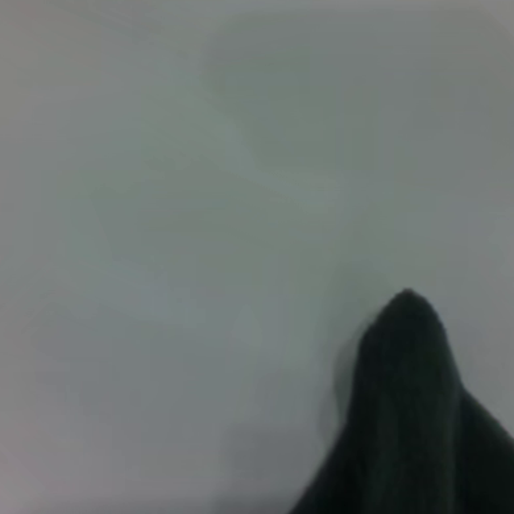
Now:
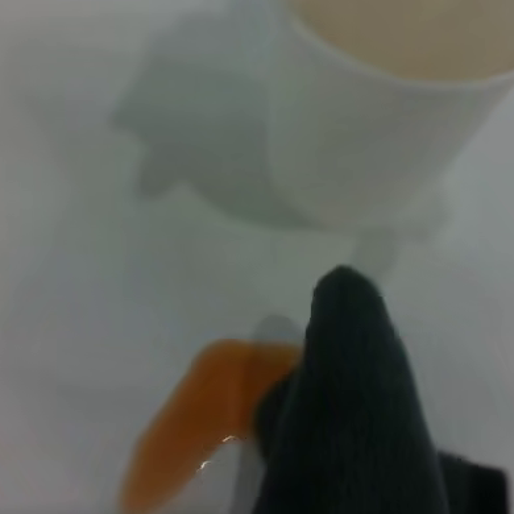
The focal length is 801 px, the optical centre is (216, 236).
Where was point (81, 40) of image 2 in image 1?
out of view
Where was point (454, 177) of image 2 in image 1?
out of view
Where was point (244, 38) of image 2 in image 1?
out of view
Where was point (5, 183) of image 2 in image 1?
out of view
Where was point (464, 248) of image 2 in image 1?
out of view
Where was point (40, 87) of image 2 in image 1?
out of view
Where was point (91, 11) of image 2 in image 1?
out of view
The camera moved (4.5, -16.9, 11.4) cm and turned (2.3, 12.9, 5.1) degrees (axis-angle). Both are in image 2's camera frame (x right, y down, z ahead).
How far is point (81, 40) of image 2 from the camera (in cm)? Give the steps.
Match in image 1: out of view, so can't triangulate
Depth ≈ 27.4 cm
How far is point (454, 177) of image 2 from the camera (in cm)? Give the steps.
Match in image 1: out of view, so can't triangulate
Depth ≈ 25.8 cm
